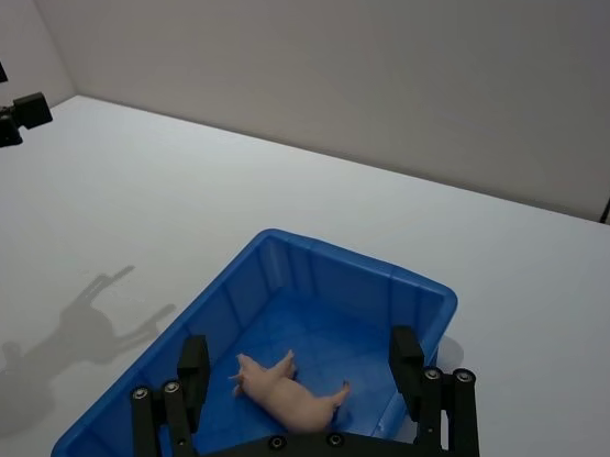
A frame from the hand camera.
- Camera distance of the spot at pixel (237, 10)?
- ~0.543 meters.
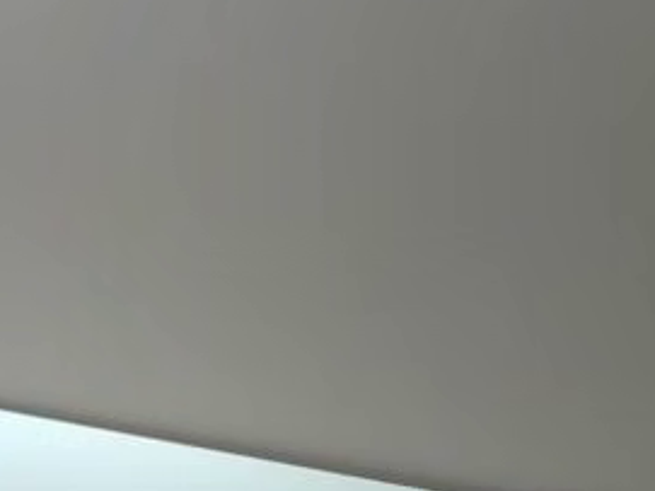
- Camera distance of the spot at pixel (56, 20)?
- ~0.609 meters.
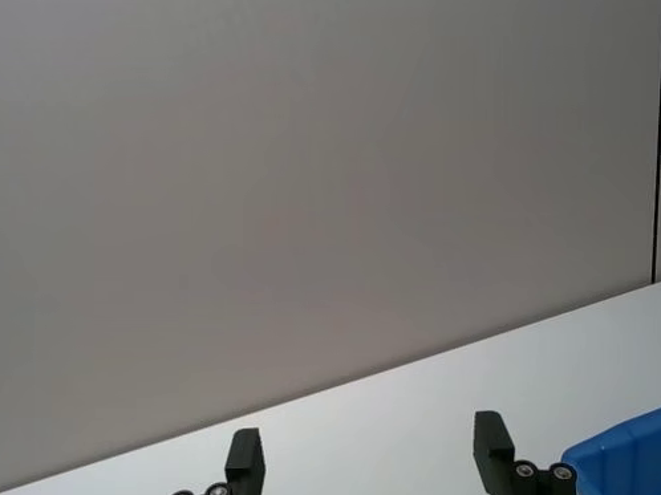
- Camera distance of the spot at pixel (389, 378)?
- ~0.528 meters.
